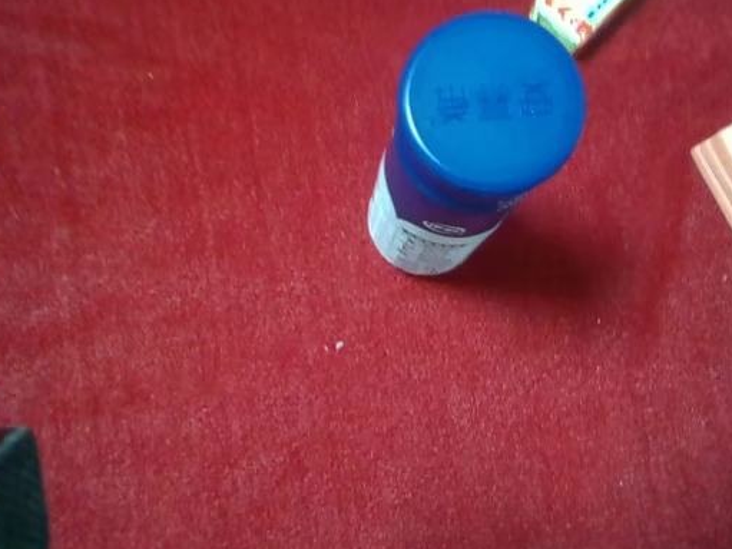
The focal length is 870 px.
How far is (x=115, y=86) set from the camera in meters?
0.403

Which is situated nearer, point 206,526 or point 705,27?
point 206,526

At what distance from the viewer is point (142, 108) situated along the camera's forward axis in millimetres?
402

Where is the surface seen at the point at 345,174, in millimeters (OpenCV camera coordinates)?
(-9, -47, 404)

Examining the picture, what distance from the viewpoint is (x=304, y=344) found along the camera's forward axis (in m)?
0.392

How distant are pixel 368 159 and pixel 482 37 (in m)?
0.179

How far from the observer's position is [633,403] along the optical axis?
0.396 m

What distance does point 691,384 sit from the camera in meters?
0.398

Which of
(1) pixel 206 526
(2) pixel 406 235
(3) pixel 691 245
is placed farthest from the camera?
(3) pixel 691 245

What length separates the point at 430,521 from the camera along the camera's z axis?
0.385m

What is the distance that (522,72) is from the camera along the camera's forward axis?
0.749ft

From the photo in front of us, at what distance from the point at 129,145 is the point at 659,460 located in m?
0.279

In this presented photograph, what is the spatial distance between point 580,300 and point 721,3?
16.3cm

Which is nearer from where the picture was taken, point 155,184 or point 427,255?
point 427,255

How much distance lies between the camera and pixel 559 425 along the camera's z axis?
0.393 meters

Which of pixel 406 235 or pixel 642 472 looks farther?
pixel 642 472

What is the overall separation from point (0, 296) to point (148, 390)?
3.04 inches

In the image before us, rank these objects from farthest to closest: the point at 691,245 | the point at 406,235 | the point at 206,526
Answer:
the point at 691,245 > the point at 206,526 > the point at 406,235

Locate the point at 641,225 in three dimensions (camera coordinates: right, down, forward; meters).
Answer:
(0.128, -0.023, 0.407)

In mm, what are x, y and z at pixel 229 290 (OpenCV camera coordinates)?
(-61, 7, 393)

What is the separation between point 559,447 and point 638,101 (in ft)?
0.550

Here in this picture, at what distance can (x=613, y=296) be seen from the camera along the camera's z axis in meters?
0.402

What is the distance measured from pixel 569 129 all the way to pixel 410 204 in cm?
6.3
